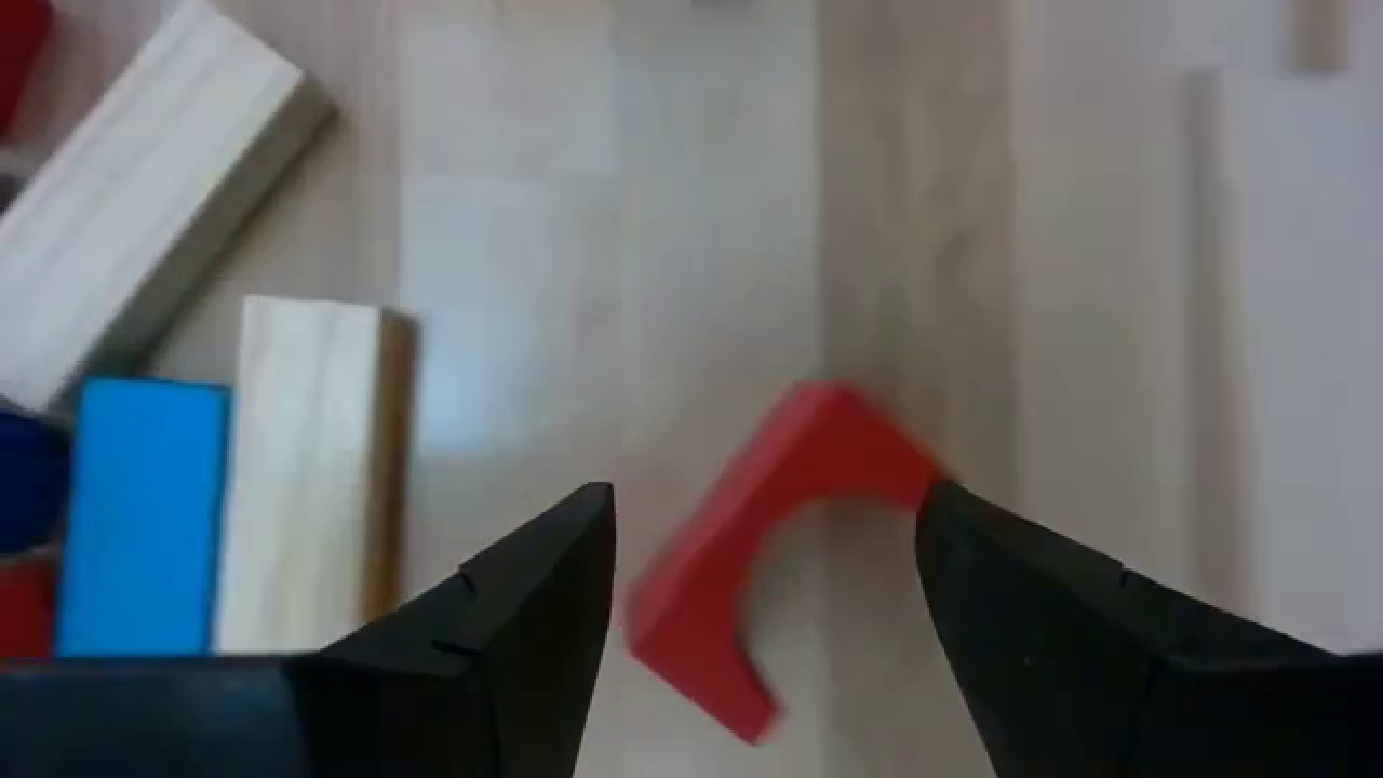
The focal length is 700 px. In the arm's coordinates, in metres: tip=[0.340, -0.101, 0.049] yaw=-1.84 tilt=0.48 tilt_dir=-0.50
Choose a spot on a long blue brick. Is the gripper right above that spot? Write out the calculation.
Long blue brick: pixel (137, 593)
Where the gripper would land: (738, 511)
Offset right in the image ≈ -0.107 m
Offset up in the image ≈ -0.014 m
Image right, in the arm's axes = (cos(yaw), sin(yaw)) = (cos(-1.84), sin(-1.84)) = (-0.266, -0.964)
Image up, in the arm's axes = (-sin(yaw), cos(yaw)) = (0.964, -0.266)
Move = offset right × image right + offset up × image up = -0.107 × (-0.266, -0.964) + (-0.014) × (0.964, -0.266) = (0.015, 0.107) m
Goal = tip + move = (0.340, -0.101) + (0.015, 0.107) = (0.355, 0.006) m
Length of the move = √(0.015² + 0.107²) = 0.108 m
Lined up (within 0.02 m)? 0.108 ≥ 0.02, so no
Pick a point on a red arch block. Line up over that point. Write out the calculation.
Red arch block: pixel (828, 450)
Where the gripper would land: (738, 511)
Offset right in the image ≈ 0.016 m
Offset up in the image ≈ 0.012 m
Image right, in the arm's axes = (cos(yaw), sin(yaw)) = (cos(-1.84), sin(-1.84)) = (-0.266, -0.964)
Image up, in the arm's axes = (-sin(yaw), cos(yaw)) = (0.964, -0.266)
Move = offset right × image right + offset up × image up = 0.016 × (-0.266, -0.964) + 0.012 × (0.964, -0.266) = (0.007, -0.019) m
Goal = tip + move = (0.340, -0.101) + (0.007, -0.019) = (0.347, -0.120) m
Length of the move = √(0.007² + (-0.019)²) = 0.02025 m
Lined up before moving (within 0.02 m)? 0.02025 ≥ 0.02, so no
